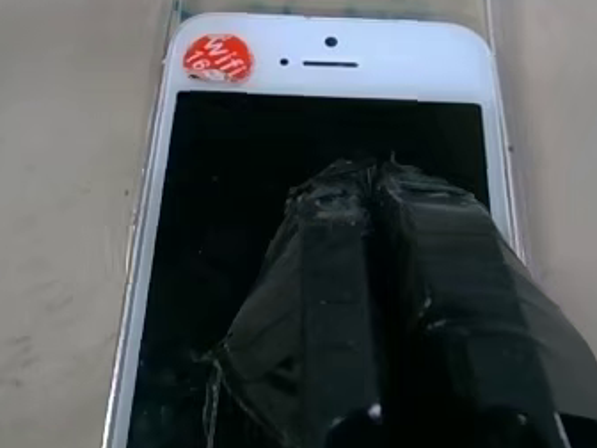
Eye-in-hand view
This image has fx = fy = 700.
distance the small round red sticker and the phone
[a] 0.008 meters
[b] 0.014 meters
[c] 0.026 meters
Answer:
c
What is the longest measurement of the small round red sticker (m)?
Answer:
0.012 meters
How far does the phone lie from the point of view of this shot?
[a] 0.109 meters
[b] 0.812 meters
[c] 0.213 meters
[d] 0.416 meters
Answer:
a
